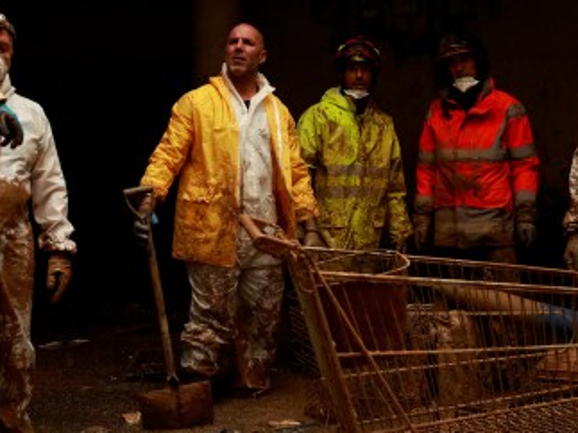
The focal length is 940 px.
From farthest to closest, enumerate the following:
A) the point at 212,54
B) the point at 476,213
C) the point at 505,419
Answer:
the point at 212,54 → the point at 476,213 → the point at 505,419

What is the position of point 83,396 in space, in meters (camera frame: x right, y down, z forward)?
(-1.30, 1.13, 5.97)

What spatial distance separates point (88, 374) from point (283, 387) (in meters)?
1.47

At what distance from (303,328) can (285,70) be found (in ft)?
18.1

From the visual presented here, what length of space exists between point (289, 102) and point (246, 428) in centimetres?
421

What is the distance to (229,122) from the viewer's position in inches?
226

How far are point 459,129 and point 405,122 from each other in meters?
2.50

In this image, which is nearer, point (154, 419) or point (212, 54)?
point (154, 419)

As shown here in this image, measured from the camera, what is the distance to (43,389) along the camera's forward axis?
6.19 metres

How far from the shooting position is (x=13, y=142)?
12.1 ft

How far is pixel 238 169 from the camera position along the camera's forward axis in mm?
5743

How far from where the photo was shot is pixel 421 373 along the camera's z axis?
2913 millimetres

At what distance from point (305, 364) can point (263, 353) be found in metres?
2.53

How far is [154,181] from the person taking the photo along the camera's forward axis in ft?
18.0

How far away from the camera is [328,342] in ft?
8.61

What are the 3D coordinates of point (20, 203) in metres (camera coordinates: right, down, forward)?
(-1.34, -0.07, 4.72)

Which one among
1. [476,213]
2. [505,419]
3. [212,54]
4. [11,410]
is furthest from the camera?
[212,54]

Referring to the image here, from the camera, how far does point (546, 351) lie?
2921 mm

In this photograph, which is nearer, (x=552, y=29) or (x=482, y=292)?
(x=482, y=292)

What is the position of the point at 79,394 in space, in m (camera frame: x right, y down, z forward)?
(-1.33, 1.13, 6.02)

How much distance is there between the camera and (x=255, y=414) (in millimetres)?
5434

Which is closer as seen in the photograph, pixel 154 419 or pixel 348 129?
pixel 154 419

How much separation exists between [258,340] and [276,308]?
229 mm
